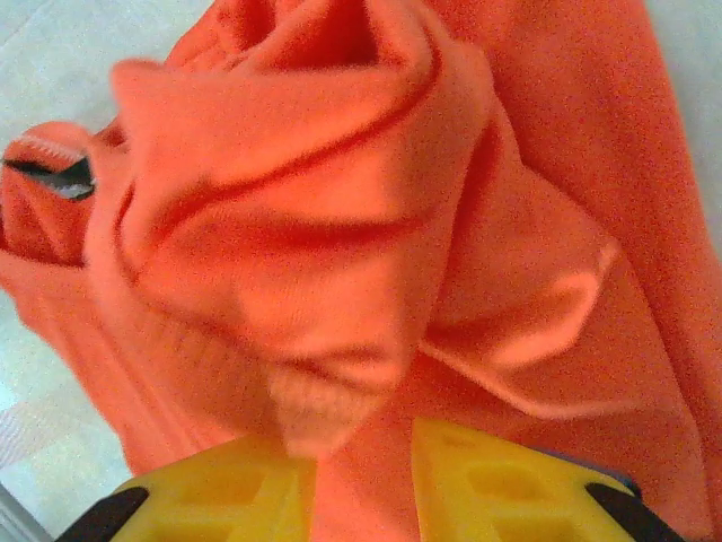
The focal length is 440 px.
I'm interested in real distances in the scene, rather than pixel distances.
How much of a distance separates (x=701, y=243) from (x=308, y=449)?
0.268 ft

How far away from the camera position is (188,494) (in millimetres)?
65

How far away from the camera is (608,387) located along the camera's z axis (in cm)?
8.8

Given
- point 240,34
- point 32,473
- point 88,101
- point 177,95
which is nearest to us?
point 177,95

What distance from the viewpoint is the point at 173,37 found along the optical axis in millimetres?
140

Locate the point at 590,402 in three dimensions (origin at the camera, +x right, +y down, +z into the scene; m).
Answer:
(0.047, 0.026, 0.088)

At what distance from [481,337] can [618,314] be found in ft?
0.091

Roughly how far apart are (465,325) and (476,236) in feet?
0.060

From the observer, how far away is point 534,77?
0.088 m

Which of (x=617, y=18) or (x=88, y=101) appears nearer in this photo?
(x=617, y=18)

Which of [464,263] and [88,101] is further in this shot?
[88,101]

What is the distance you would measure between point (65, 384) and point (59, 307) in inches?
4.45

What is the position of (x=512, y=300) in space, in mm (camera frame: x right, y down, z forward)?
(30, 5, 85)

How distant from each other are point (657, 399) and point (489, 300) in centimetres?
4.0

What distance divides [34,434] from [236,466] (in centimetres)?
34.2

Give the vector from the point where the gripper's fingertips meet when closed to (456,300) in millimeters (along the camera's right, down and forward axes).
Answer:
(18, -30, -6)

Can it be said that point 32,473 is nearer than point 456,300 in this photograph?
No

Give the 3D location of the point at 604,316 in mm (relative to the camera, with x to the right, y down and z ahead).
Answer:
(49, 9, 87)

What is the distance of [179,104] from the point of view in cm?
7.6

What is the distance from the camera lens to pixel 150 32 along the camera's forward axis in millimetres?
145

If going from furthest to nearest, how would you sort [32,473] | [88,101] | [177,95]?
1. [32,473]
2. [88,101]
3. [177,95]

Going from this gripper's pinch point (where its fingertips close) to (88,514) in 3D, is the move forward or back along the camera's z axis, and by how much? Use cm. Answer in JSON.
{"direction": "back", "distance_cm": 3.4}

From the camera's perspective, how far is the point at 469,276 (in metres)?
0.085

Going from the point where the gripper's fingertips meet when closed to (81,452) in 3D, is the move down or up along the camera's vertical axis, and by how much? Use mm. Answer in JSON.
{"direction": "down", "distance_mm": 79}

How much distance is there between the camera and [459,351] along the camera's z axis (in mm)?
90

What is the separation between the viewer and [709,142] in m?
0.077

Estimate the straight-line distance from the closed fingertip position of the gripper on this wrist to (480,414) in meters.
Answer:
0.027
